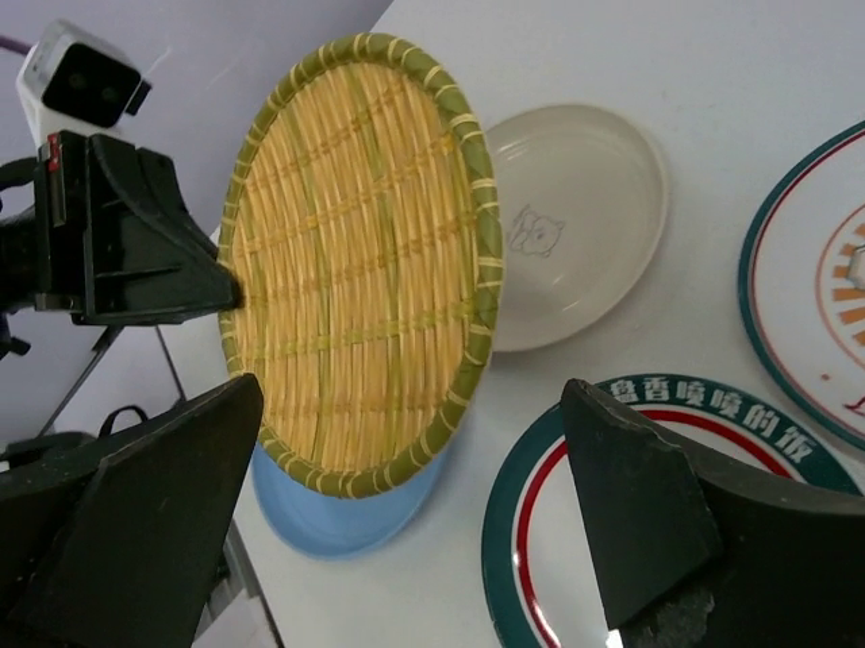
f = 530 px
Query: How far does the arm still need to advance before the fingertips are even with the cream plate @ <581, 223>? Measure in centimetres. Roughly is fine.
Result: Looks like 22 cm.
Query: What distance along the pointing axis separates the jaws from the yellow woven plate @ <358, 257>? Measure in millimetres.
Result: Approximately 65 mm.
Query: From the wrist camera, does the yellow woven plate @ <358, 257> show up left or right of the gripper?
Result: For the yellow woven plate @ <358, 257>, it's left.
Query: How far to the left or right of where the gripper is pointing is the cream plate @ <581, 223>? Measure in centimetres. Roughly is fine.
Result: Estimate: 11 cm right.
